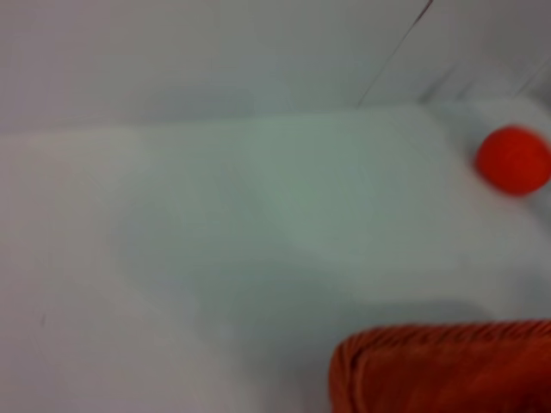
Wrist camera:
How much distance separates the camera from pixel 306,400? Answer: 33.0 centimeters, roughly.
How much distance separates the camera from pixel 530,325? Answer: 31.4 centimeters, roughly.
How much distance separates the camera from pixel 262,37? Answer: 41.0 centimeters, roughly.
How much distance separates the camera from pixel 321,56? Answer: 45.6 centimeters, roughly.
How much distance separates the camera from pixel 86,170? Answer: 39.1 centimeters, roughly.
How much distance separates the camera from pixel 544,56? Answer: 61.8 centimeters, roughly.
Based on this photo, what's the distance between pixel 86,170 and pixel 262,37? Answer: 16.8 centimeters or so.
